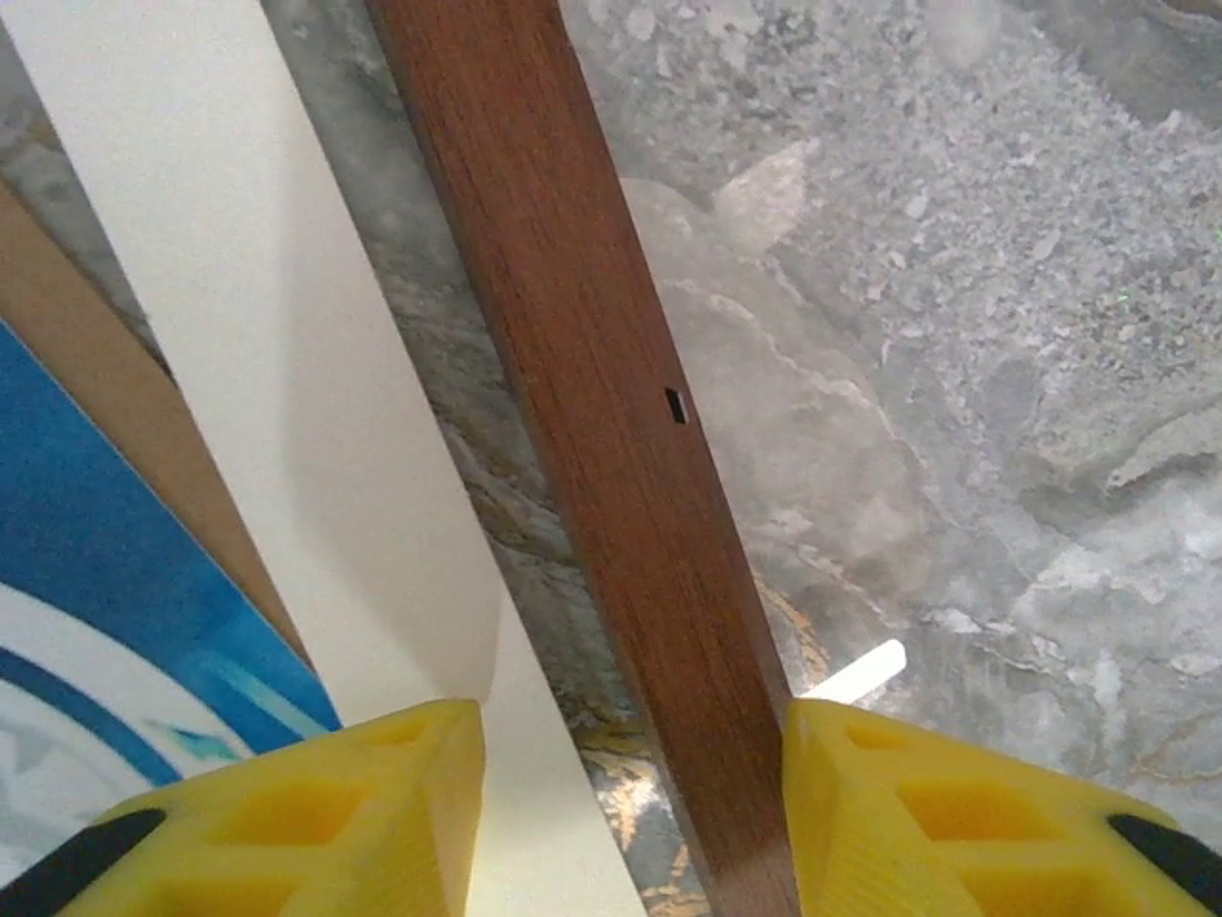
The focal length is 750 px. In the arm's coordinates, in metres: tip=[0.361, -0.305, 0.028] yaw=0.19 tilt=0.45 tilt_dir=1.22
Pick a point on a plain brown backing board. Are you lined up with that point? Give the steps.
Plain brown backing board: at (58, 314)
Going straight down, the gripper lands at: (624, 729)
Error right in the picture ~ -0.063 m
Error up in the picture ~ 0.052 m
Picture right, in the arm's axes = (cos(yaw), sin(yaw)) = (cos(0.19), sin(0.19)) = (0.982, 0.189)
Picture up, in the arm's axes = (-sin(yaw), cos(yaw)) = (-0.189, 0.982)
Move = error right * picture right + error up * picture up = -0.063 * (0.982, 0.189) + 0.052 * (-0.189, 0.982) = (-0.072, 0.039) m
Goal = tip + move = (0.361, -0.305) + (-0.072, 0.039) = (0.289, -0.266) m
Distance to move = sqrt((-0.072)**2 + 0.039**2) = 0.082 m
Lined up (within 0.02 m)? 0.082 >= 0.02, so no
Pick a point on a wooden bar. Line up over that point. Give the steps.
Wooden bar: at (493, 90)
Going straight down, the gripper lands at: (624, 729)
Error right in the picture ~ -0.016 m
Error up in the picture ~ 0.076 m
Picture right, in the arm's axes = (cos(yaw), sin(yaw)) = (cos(0.19), sin(0.19)) = (0.982, 0.189)
Picture up, in the arm's axes = (-sin(yaw), cos(yaw)) = (-0.189, 0.982)
Move = error right * picture right + error up * picture up = -0.016 * (0.982, 0.189) + 0.076 * (-0.189, 0.982) = (-0.030, 0.072) m
Goal = tip + move = (0.361, -0.305) + (-0.030, 0.072) = (0.331, -0.233) m
Distance to move = sqrt((-0.030)**2 + 0.072**2) = 0.078 m
Lined up before moving (within 0.02 m)? 0.078 >= 0.02, so no
